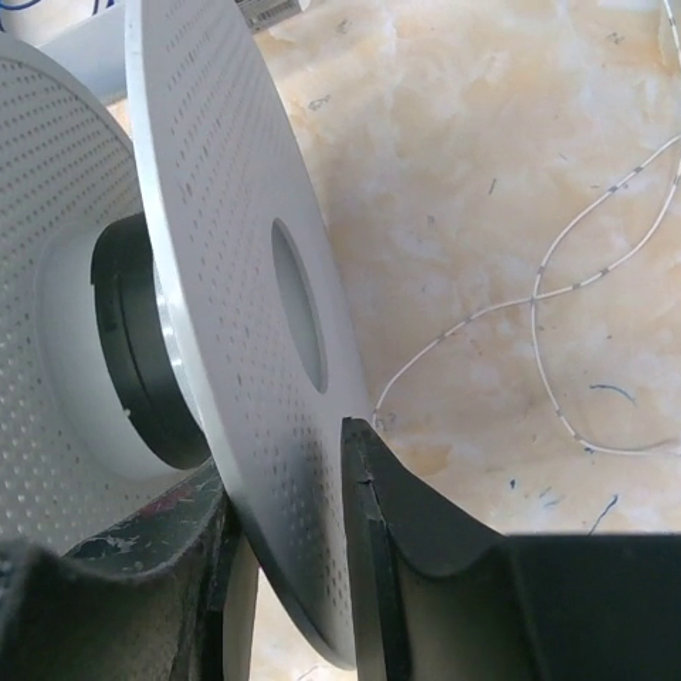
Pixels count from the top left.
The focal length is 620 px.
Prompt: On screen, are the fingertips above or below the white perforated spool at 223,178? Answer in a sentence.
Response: In the picture, the fingertips are below the white perforated spool at 223,178.

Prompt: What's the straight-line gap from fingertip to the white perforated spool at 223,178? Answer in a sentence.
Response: Distance from the claw tips to the white perforated spool at 223,178 is estimated at 2.4 inches.

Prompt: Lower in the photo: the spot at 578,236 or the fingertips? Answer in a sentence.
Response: In the photo, the fingertips appear lower than the spot at 578,236.

